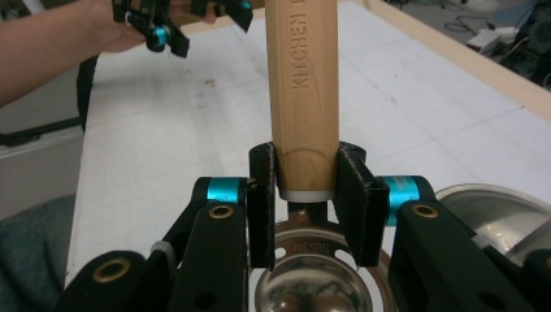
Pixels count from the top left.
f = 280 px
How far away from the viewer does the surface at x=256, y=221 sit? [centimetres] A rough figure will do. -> 8
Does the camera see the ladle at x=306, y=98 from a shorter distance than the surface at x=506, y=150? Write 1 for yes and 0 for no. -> 1
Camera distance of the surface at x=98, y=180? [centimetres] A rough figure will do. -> 30
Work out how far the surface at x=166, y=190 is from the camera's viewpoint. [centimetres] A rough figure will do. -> 28
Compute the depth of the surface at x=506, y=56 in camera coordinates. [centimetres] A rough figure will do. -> 141
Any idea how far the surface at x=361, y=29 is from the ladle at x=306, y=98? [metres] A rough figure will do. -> 0.47
